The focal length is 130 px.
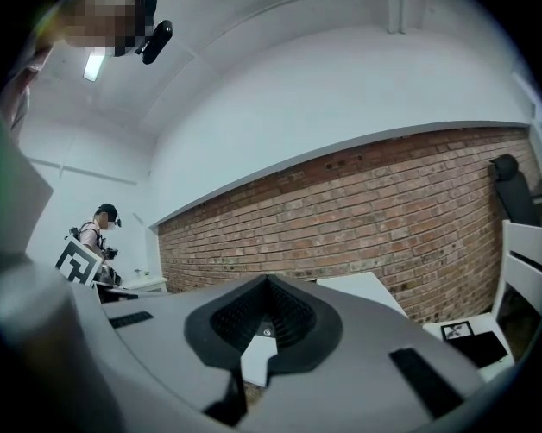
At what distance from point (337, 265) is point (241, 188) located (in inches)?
31.93

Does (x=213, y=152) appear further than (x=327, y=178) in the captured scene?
Yes

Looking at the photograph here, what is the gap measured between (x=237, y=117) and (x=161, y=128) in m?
2.032

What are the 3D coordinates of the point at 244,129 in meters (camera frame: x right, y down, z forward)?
(-0.187, -0.616, 0.812)

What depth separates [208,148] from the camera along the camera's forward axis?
0.971 metres

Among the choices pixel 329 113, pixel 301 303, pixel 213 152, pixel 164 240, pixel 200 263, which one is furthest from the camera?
pixel 164 240

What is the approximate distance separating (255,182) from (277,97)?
0.635 metres

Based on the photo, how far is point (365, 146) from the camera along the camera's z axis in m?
0.603

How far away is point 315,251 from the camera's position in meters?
0.692

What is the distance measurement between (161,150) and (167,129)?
434 millimetres

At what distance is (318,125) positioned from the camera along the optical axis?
1.946ft

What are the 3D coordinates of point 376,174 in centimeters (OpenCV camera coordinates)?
(57.5, -22.5, 57.6)

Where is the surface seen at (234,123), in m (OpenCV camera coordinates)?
(-0.287, -0.725, 0.867)

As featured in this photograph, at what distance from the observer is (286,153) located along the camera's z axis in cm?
66.1

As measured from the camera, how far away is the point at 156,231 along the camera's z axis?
1.606m

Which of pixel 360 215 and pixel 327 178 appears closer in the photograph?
pixel 360 215

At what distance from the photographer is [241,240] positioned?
0.914 meters

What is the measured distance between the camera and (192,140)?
113.1 cm

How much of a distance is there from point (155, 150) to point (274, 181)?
252.0 cm

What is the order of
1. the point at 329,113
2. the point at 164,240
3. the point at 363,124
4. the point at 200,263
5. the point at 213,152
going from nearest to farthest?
the point at 363,124 → the point at 329,113 → the point at 213,152 → the point at 200,263 → the point at 164,240

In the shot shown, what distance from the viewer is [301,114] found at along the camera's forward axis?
2.093 feet

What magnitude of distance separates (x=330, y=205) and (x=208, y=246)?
100.8cm
